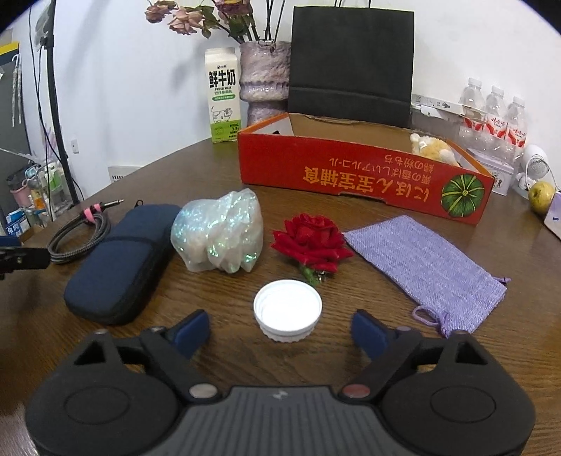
**Question:** Which one's further back, the milk carton or the plush toy?
**Answer:** the milk carton

**Question:** Which one's further back, the white ribbed cap or the lilac woven drawstring bag?
**Answer:** the lilac woven drawstring bag

**Question:** Which one's further back, the crumpled iridescent wrapper or the red box?
**Answer:** the red box

